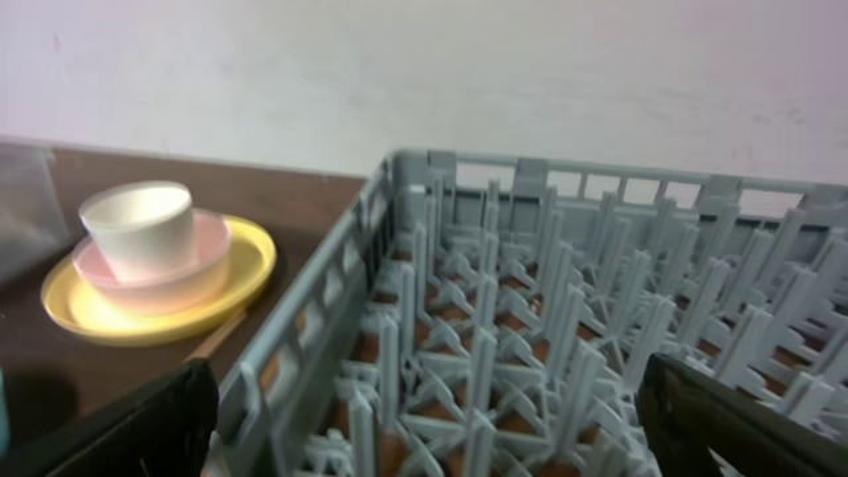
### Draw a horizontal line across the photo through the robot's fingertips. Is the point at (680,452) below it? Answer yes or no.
Yes

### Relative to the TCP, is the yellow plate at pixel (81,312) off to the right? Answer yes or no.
No

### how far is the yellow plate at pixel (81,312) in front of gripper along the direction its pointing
22 centimetres

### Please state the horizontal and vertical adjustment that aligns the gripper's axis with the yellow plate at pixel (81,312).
28 centimetres left, 13 centimetres down

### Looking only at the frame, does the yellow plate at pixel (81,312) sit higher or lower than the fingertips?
Higher

